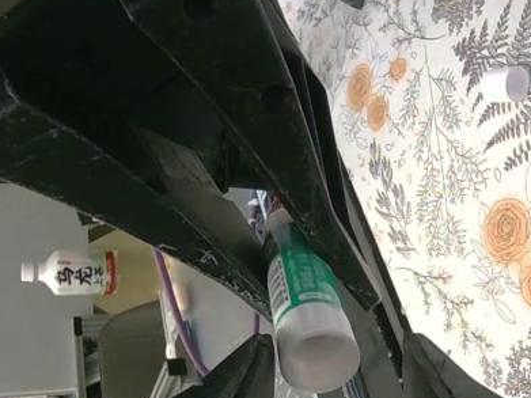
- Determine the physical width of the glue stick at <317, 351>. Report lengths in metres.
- about 0.018 metres
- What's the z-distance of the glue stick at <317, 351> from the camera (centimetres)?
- about 14.1 centimetres
